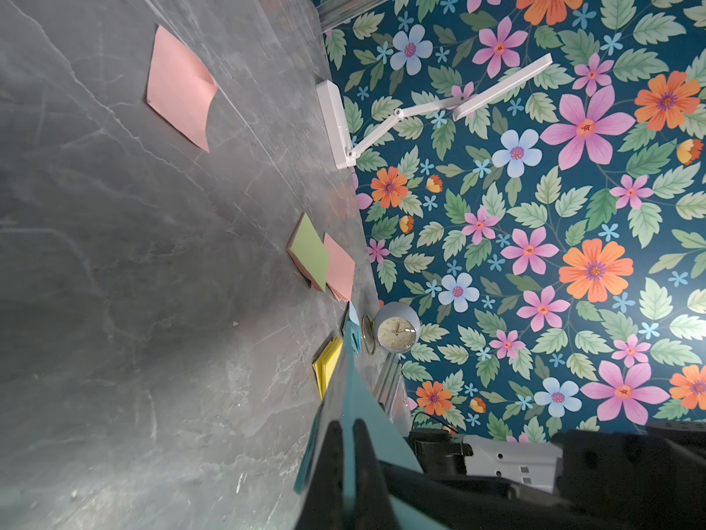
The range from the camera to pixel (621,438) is 0.102m.
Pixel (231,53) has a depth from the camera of 0.313m.
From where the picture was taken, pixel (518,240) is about 0.636m away.
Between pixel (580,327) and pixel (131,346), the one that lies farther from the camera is pixel (580,327).
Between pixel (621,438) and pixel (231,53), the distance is 0.405m.
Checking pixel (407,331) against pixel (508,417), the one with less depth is pixel (407,331).
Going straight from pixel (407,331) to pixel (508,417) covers 0.397m.
